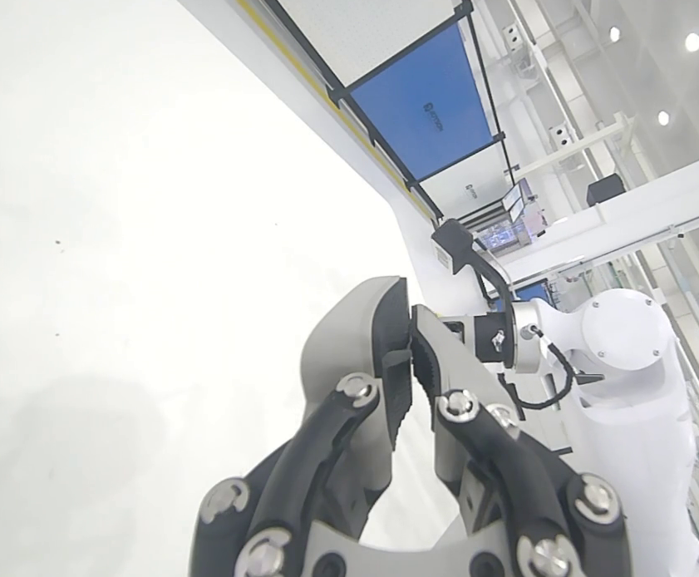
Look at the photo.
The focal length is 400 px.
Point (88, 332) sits 21.0 centimeters from the camera.
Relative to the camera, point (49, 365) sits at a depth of 19.0 centimeters.
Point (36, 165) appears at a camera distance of 22.1 centimeters.
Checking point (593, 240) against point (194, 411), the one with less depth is point (194, 411).
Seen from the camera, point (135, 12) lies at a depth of 33.4 centimeters.
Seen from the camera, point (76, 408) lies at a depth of 19.1 centimeters.
